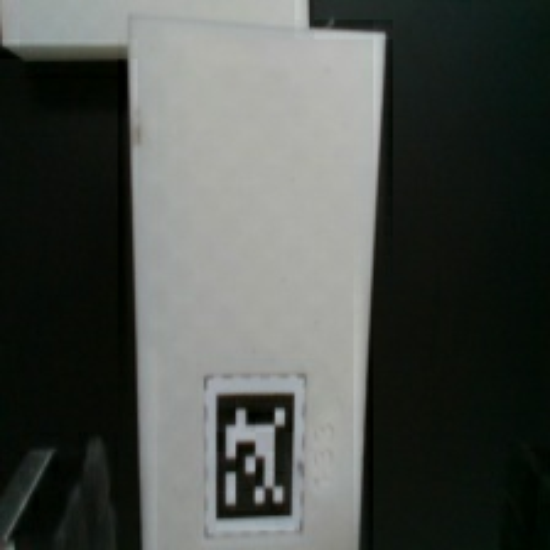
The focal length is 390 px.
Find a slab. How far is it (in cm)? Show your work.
Pixel: (259, 246)
Edges: (136, 276), (371, 276)
Apparent span = 371 − 136 = 235 px
Physical span ≈ 5.5 cm
Depth = focal length × physical span / apparent span = 390 × 5.5 / 235 = 9.1 cm
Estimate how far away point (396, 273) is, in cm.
29.4
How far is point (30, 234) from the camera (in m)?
0.241
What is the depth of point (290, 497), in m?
0.100
